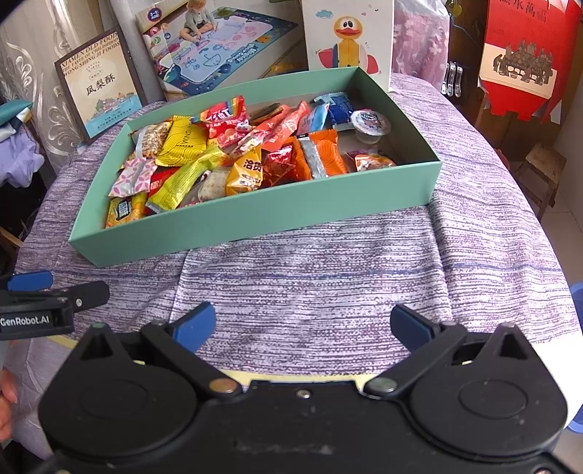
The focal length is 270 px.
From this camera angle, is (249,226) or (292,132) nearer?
(249,226)

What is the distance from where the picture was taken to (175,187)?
10.06 inches

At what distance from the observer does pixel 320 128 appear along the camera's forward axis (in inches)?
11.96

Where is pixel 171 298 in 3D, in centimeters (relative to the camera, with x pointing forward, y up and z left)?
(22.0, -5.2, 11.7)

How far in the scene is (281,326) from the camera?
0.669 ft

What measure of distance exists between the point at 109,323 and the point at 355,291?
0.784 ft

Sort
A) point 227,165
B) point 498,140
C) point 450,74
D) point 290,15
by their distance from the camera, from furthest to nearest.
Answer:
point 498,140, point 450,74, point 290,15, point 227,165

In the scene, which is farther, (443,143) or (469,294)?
(443,143)

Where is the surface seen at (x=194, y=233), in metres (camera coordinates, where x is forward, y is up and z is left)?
(0.233, 0.006, 0.097)

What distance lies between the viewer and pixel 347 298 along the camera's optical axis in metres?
0.21

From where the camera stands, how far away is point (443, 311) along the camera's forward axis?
0.19 meters

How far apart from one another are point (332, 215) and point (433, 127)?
236 millimetres

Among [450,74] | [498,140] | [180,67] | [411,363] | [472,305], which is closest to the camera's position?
[411,363]

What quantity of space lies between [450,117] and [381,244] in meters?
0.30

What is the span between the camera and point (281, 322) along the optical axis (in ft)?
0.67

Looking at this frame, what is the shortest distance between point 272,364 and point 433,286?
0.14 metres

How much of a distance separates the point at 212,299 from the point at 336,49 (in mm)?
394

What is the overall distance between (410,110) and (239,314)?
0.36 m

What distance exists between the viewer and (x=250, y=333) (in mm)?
202

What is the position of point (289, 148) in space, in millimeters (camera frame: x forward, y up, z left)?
(273, 96, 13)

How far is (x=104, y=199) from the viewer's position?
0.28m

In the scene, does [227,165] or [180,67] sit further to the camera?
[180,67]

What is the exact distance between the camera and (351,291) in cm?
21.3
